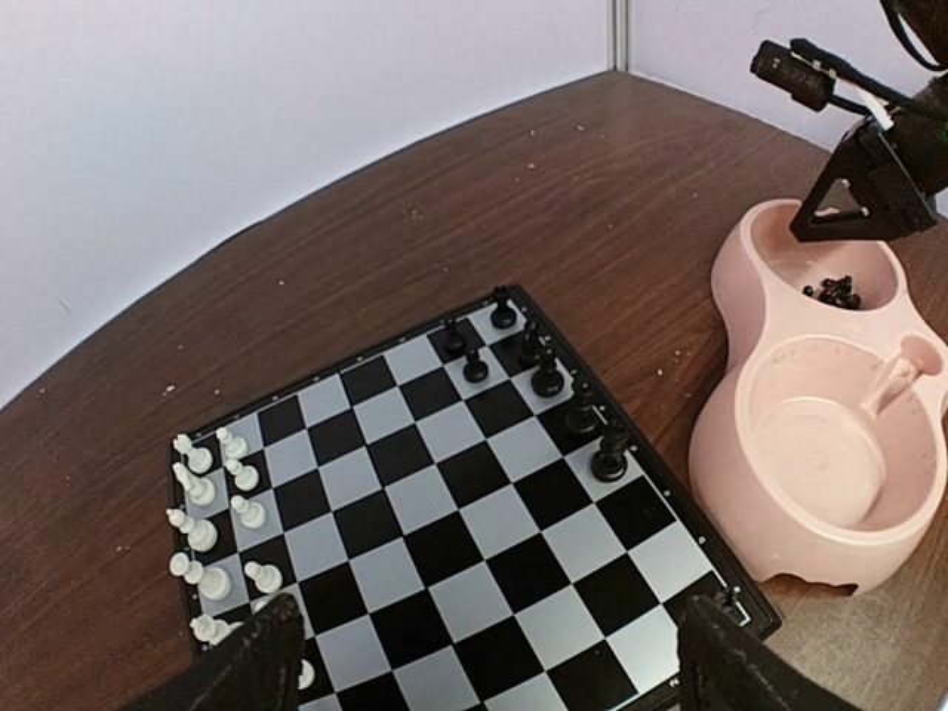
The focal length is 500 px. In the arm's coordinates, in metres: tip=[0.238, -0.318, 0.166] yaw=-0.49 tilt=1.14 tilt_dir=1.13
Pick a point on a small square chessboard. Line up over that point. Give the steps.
Small square chessboard: pixel (455, 556)
Where the gripper would land: (524, 683)
Offset right in the image: about -0.033 m
Offset up in the image: about 0.065 m
Image right, in the arm's axes = (cos(yaw), sin(yaw)) = (cos(-0.49), sin(-0.49)) = (0.882, -0.471)
Image up, in the arm's axes = (-sin(yaw), cos(yaw)) = (0.471, 0.882)
Move = offset right * image right + offset up * image up = -0.033 * (0.882, -0.471) + 0.065 * (0.471, 0.882) = (0.002, 0.073) m
Goal = tip + move = (0.238, -0.318) + (0.002, 0.073) = (0.240, -0.245) m
Length of the move = sqrt(0.002^2 + 0.073^2) = 0.073 m
Lined up before the move (within 0.02 m)? 0.073 >= 0.02, so no
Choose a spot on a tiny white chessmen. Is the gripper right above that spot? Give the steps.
Tiny white chessmen: pixel (234, 448)
Where the gripper would land: (524, 683)
Offset right in the image: about -0.179 m
Offset up in the image: about 0.129 m
Image right, in the arm's axes = (cos(yaw), sin(yaw)) = (cos(-0.49), sin(-0.49)) = (0.882, -0.471)
Image up, in the arm's axes = (-sin(yaw), cos(yaw)) = (0.471, 0.882)
Move = offset right * image right + offset up * image up = -0.179 * (0.882, -0.471) + 0.129 * (0.471, 0.882) = (-0.097, 0.198) m
Goal = tip + move = (0.238, -0.318) + (-0.097, 0.198) = (0.141, -0.120) m
Length of the move = sqrt((-0.097)^2 + 0.198^2) = 0.220 m
Lined up (within 0.02 m)? 0.220 >= 0.02, so no
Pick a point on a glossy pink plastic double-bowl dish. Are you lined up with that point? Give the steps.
Glossy pink plastic double-bowl dish: pixel (818, 462)
Where the gripper would land: (524, 683)
Offset right in the image: about 0.179 m
Offset up in the image: about 0.102 m
Image right, in the arm's axes = (cos(yaw), sin(yaw)) = (cos(-0.49), sin(-0.49)) = (0.882, -0.471)
Image up, in the arm's axes = (-sin(yaw), cos(yaw)) = (0.471, 0.882)
Move = offset right * image right + offset up * image up = 0.179 * (0.882, -0.471) + 0.102 * (0.471, 0.882) = (0.206, 0.006) m
Goal = tip + move = (0.238, -0.318) + (0.206, 0.006) = (0.444, -0.312) m
Length of the move = sqrt(0.206^2 + 0.006^2) = 0.206 m
Lined up (within 0.02 m)? 0.206 >= 0.02, so no
